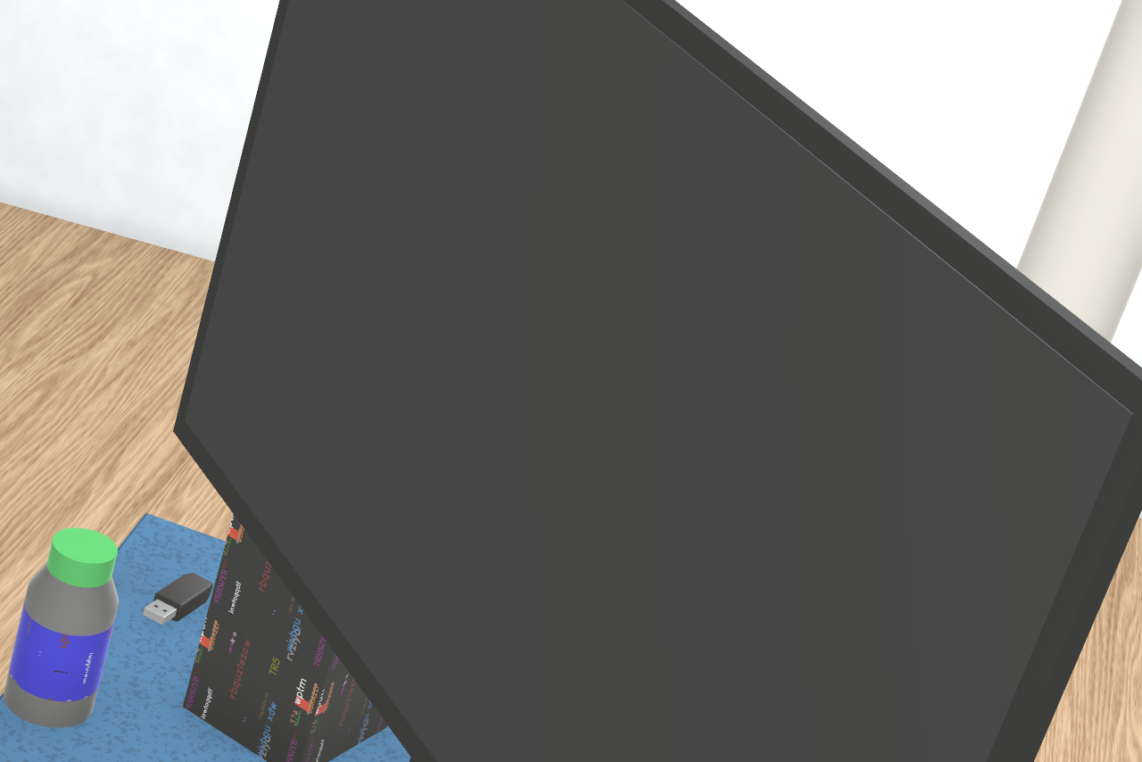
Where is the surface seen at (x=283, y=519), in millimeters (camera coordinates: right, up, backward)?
(-122, -59, -1146)

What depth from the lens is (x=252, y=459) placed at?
116.9 centimetres

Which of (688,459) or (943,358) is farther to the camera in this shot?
(688,459)

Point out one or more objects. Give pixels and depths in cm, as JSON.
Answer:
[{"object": "plug", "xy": [178, 599], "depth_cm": 136.5}]

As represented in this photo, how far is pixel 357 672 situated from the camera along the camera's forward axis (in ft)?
3.589

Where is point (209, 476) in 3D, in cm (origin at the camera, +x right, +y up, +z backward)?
(-16.1, -4.2, -120.5)

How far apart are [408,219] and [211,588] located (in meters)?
0.390

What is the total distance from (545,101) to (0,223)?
114.01 inches

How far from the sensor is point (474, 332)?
1.017 metres

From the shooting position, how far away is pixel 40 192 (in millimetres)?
3812

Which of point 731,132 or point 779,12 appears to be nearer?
point 731,132

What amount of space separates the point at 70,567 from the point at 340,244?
22.9 centimetres

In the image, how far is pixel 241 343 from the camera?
117.7 centimetres

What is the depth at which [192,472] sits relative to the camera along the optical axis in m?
3.297

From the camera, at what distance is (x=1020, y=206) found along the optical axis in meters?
3.758

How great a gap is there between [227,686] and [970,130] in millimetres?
2580

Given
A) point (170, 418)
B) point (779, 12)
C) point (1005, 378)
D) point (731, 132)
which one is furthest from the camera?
point (779, 12)

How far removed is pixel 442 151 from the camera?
1035mm
